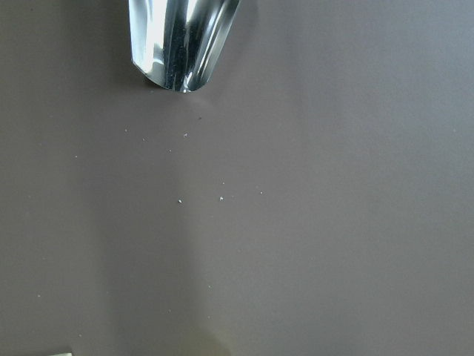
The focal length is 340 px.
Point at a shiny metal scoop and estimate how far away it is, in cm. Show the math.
Position in the image: (178, 35)
Edge pixels: (132, 45), (222, 45)
Size in pixels = 222 − 132 = 90 px
Physical size ≈ 7.6 cm
Distance from the camera = focal length × physical size / size in pixels = 340 × 7.6 / 90 = 28.7 cm
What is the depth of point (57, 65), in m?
0.32
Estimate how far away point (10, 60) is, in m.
0.32
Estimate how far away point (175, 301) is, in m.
0.34
